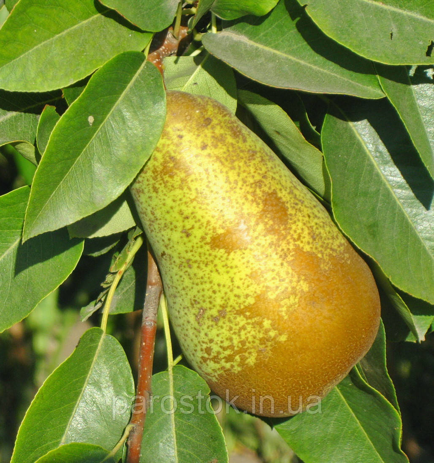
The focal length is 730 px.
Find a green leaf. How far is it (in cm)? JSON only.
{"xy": [97, 144], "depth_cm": 22.4}
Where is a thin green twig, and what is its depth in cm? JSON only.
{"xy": [118, 279], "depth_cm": 27.4}
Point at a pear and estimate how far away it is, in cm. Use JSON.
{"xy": [251, 264], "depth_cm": 23.6}
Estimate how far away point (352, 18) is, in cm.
22.1
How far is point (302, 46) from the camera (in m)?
0.228
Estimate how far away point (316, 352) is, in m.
0.243
